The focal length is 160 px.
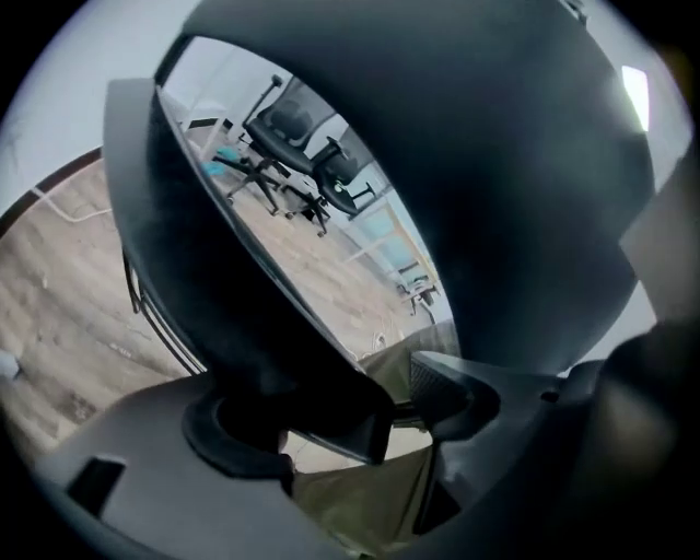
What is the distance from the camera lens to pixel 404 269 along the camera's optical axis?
336.5 cm

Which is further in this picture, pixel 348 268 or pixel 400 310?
pixel 400 310

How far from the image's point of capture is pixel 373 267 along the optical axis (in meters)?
2.602

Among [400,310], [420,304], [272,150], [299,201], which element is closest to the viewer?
[272,150]

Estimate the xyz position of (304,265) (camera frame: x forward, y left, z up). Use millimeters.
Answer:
(1295, 345, 90)

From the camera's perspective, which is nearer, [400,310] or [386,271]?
[400,310]

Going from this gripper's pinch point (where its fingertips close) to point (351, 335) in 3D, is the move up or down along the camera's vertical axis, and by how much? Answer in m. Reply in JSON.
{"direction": "down", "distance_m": 0.441}

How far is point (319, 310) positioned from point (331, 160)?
1.387 meters

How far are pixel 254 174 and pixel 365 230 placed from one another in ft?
6.136

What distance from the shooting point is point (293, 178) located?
1.747 meters

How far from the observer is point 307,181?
1.767 metres

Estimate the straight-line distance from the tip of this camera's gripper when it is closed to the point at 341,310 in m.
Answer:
1.317

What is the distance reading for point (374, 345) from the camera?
153.5 centimetres

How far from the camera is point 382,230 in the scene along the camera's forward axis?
262.3 centimetres

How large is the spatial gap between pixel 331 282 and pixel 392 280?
1.911 meters

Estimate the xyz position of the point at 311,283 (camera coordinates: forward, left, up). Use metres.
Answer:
(1.254, 0.282, -0.057)

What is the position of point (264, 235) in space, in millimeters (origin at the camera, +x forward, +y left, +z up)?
(1077, 590, 288)

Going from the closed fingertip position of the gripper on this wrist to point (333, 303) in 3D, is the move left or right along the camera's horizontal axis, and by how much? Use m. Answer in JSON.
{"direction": "left", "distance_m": 0.129}

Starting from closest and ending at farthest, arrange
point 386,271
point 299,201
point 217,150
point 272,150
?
point 272,150
point 217,150
point 299,201
point 386,271

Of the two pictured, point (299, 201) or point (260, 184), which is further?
point (299, 201)

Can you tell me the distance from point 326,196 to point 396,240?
186.4 centimetres

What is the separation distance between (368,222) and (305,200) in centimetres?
115.6

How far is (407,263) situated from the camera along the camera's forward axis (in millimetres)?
3288

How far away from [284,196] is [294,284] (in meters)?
0.983

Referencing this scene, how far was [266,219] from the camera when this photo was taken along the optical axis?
116.8 cm

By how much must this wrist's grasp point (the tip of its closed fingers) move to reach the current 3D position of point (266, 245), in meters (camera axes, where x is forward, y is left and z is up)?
(0.943, 0.565, 0.265)

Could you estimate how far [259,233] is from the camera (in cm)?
105.1
